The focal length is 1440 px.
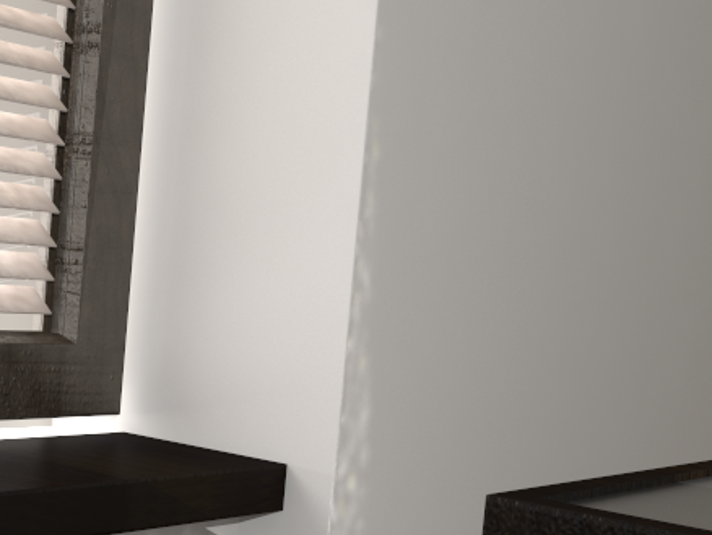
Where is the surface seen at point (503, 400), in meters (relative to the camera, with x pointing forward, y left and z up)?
(1.68, -0.17, -0.15)

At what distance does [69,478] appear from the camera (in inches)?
48.0

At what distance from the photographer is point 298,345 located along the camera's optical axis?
144 cm

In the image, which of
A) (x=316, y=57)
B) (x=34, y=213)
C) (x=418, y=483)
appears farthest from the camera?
(x=34, y=213)

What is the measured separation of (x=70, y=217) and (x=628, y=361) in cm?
84

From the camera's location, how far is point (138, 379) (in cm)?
156

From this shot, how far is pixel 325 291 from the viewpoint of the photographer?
142cm

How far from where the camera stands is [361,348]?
4.69 ft

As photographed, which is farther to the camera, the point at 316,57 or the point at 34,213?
the point at 34,213

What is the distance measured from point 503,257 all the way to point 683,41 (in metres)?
0.54

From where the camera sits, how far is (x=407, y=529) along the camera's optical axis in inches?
60.2

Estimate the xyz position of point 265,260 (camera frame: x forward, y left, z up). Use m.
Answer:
(1.47, 0.09, 0.01)

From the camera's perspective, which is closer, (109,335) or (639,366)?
(109,335)

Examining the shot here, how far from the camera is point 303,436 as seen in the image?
1430mm

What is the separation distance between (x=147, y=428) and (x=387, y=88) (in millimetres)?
447

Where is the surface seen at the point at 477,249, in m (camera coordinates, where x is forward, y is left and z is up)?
(1.60, -0.13, 0.02)

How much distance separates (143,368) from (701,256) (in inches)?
37.1

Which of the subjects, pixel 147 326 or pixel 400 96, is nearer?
pixel 400 96

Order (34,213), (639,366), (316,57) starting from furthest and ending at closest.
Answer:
(639,366) > (34,213) > (316,57)

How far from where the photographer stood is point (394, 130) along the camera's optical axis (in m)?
1.45

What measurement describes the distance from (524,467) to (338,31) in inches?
23.7

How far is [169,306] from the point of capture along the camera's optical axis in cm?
154

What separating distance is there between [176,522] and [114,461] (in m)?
0.09
